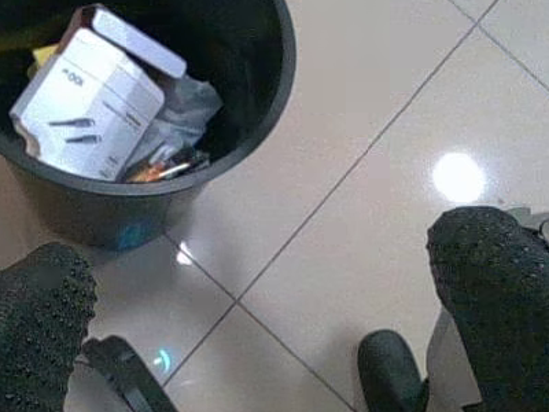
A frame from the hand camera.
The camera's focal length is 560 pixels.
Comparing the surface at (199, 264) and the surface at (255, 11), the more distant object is the surface at (199, 264).
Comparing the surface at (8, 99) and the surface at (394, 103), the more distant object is the surface at (394, 103).
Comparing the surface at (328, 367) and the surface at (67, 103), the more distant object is the surface at (328, 367).
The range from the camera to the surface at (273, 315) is 25 in.
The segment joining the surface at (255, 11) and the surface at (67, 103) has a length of 7 in.
